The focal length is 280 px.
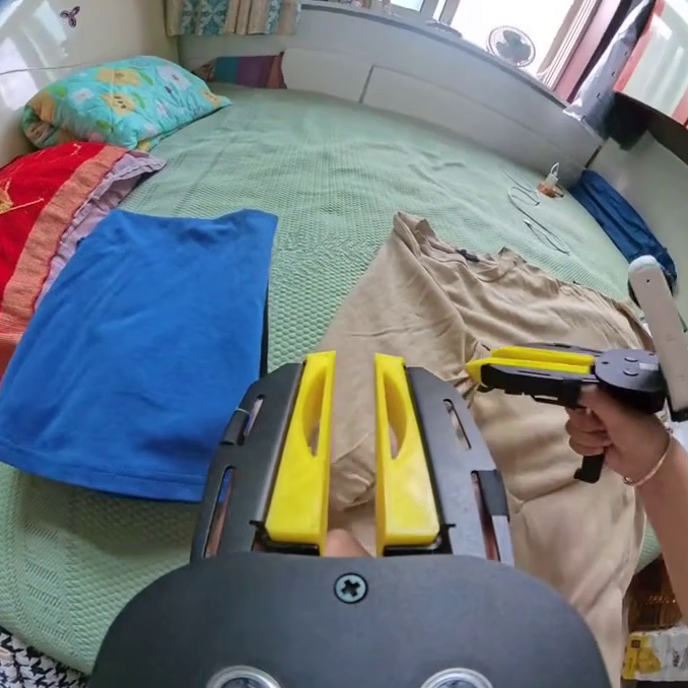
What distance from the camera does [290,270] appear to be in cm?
37.2

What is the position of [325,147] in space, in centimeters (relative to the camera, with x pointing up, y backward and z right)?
(52.5, -66.7, -5.4)

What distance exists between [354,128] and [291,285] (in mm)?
843

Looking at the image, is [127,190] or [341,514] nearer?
[341,514]

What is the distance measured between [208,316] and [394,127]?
116.5 centimetres

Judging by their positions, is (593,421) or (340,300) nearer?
(593,421)

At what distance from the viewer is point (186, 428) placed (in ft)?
0.644

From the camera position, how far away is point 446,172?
0.791m

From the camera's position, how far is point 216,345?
24.6 cm

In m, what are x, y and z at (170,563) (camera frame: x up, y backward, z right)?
(-0.190, -0.178, -0.159)

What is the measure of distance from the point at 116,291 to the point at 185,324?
0.327 feet

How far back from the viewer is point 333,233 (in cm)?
43.2

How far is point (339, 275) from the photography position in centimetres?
38.1

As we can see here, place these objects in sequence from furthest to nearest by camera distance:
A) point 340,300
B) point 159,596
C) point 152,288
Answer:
point 340,300 → point 152,288 → point 159,596

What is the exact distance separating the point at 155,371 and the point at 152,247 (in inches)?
7.59

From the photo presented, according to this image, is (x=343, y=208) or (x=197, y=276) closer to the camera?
(x=197, y=276)

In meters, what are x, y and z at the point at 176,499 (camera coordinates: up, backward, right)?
(-0.115, -0.174, -0.130)

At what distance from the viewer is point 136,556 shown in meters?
0.172

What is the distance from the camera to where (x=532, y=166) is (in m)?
1.326

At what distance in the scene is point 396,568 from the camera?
0.045 meters

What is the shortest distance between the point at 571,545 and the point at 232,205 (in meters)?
0.735

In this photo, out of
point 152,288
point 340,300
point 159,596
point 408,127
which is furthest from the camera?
point 408,127

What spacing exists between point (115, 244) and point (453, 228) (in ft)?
1.904
